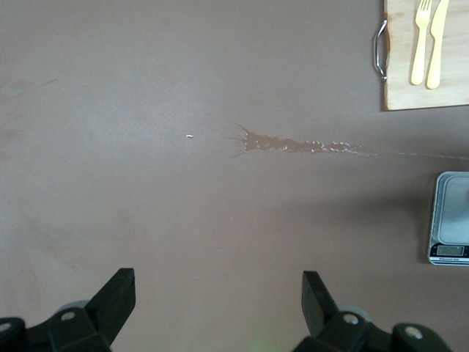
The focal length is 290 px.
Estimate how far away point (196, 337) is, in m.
0.680
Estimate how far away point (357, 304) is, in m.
0.649
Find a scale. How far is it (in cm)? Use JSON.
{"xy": [448, 247], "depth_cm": 59.4}
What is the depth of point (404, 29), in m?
0.550
